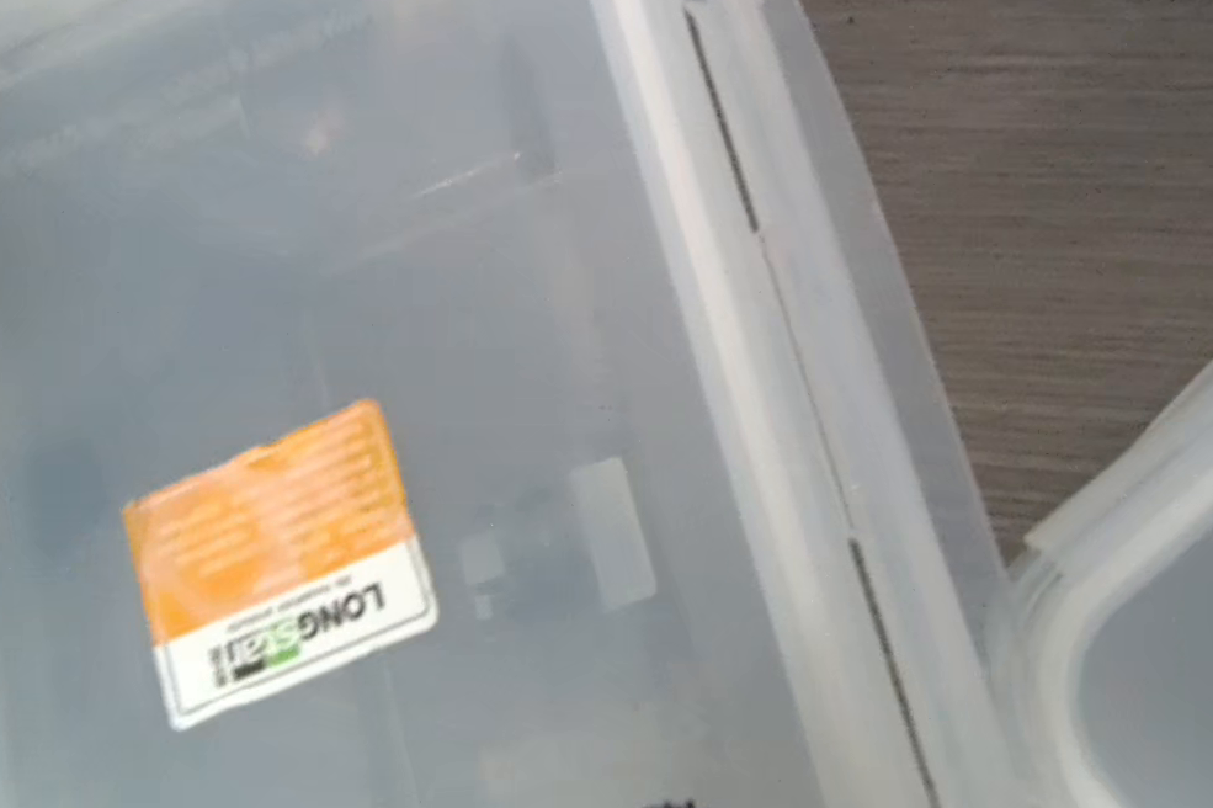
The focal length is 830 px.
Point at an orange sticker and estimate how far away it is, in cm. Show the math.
Pixel: (278, 552)
Opposite edges: (148, 617), (407, 511)
Span in the image = sqrt((407 - 148)**2 + (617 - 511)**2) = 280 px
Real span ~ 4.3 cm
Depth = focal length * real span / span in the image = 830 * 4.3 / 280 = 12.7 cm
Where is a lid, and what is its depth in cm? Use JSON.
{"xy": [303, 239], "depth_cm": 14.3}
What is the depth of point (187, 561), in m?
0.134
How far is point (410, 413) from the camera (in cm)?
13.8
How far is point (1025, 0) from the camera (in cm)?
22.4
